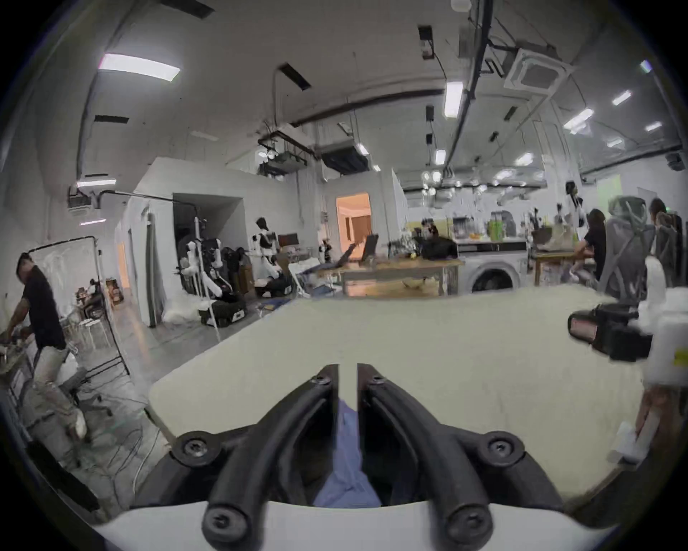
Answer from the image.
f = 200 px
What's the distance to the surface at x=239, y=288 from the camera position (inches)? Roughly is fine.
Estimated at 175 inches.
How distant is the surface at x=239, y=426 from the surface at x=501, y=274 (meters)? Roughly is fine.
1.70 meters or so.
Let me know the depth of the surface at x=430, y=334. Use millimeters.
I'd estimate 666 millimeters.
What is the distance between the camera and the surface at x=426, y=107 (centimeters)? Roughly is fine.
Somewhere near 486 centimeters.
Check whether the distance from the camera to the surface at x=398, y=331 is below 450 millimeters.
No.
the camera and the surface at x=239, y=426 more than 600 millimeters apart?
No.
